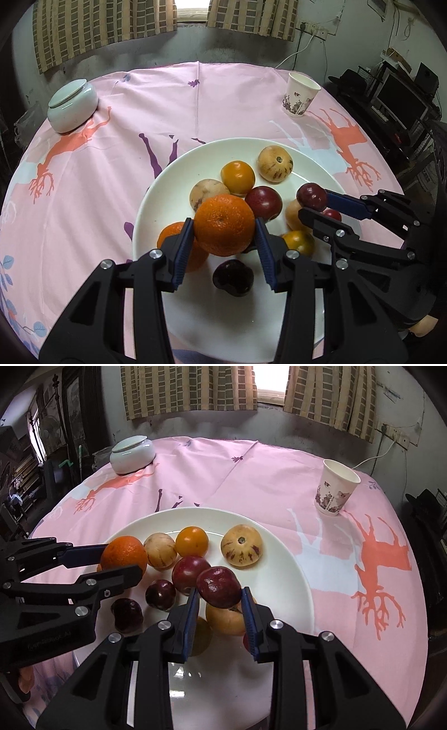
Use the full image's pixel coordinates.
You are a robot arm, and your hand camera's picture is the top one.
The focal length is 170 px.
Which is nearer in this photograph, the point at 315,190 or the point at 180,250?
the point at 180,250

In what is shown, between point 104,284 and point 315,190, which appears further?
point 315,190

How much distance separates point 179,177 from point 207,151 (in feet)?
0.155

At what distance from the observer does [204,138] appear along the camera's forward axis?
0.264 meters

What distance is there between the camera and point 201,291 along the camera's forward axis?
0.451 ft

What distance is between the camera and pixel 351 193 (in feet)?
0.729

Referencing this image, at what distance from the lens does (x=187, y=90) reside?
0.345 meters

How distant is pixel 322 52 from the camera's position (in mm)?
782

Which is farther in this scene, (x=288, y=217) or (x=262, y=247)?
(x=288, y=217)

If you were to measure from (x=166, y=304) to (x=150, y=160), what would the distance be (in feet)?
0.608

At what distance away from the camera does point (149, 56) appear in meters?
0.720

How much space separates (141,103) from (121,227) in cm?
26.1

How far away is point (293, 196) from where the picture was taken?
210mm

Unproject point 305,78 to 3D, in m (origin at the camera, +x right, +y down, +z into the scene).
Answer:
(0.179, -0.216, 0.298)

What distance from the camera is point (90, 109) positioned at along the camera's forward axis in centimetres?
27.6

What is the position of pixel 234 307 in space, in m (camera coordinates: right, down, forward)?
(0.011, 0.124, 0.132)

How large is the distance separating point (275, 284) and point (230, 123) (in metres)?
0.272
